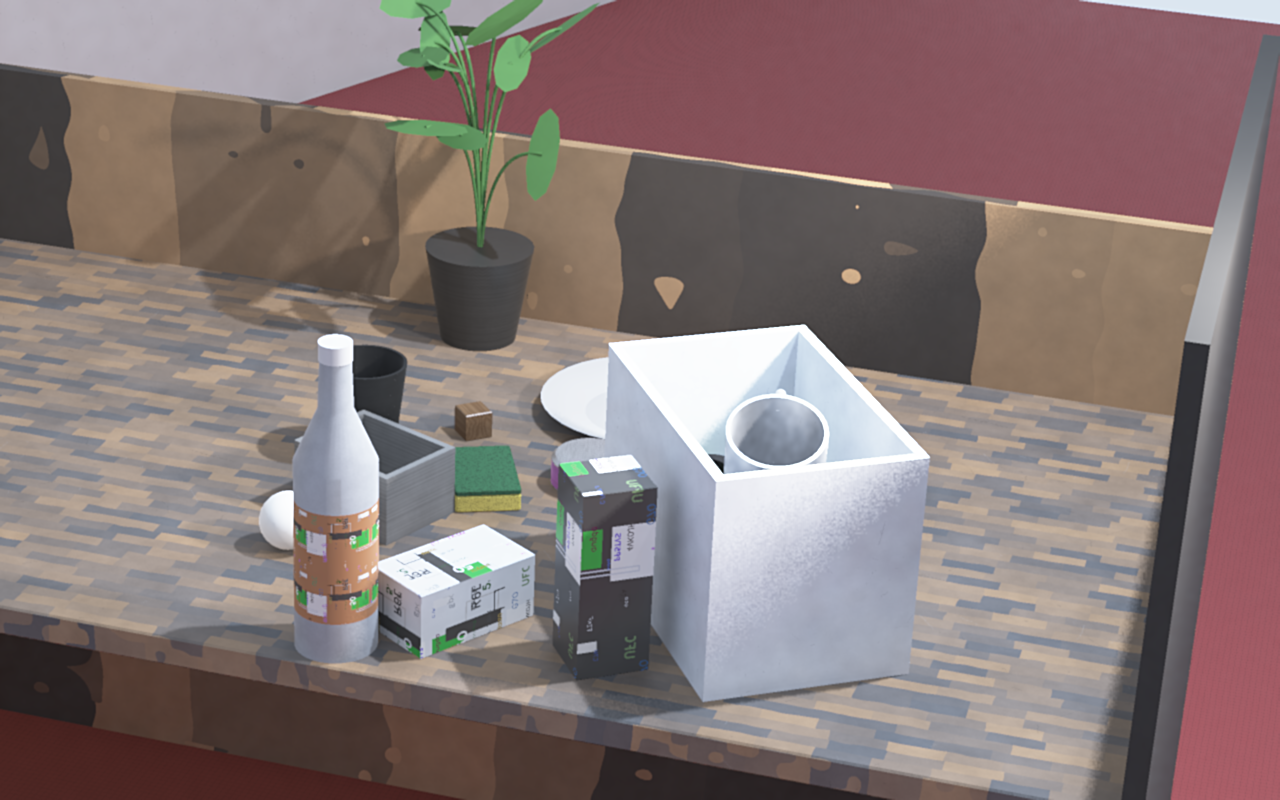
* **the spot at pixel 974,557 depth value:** 9.0 ft
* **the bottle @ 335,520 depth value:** 8.0 ft
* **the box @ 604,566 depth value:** 8.0 ft
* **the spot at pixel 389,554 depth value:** 8.8 ft
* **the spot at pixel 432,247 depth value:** 10.3 ft
